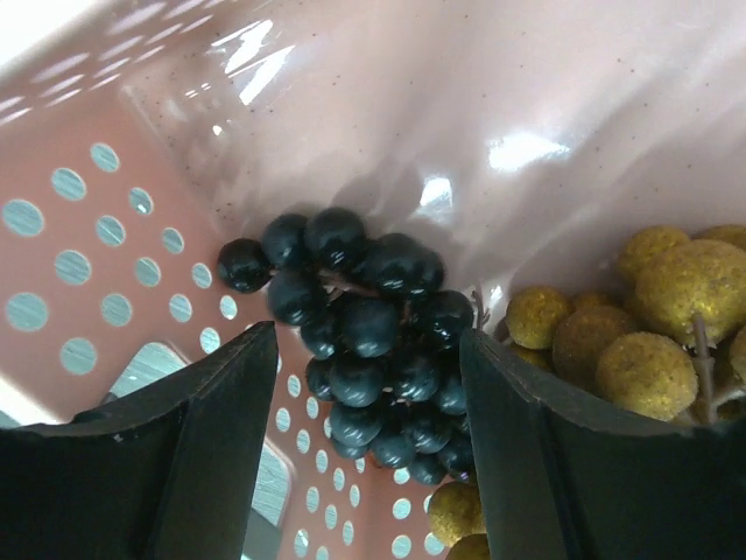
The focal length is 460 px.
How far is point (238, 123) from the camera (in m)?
0.135
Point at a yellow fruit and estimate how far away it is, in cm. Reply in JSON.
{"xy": [537, 308], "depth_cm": 15.2}
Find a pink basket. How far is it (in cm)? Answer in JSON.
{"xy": [514, 133], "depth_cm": 13.1}
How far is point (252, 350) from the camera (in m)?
0.120
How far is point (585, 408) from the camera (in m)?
0.080
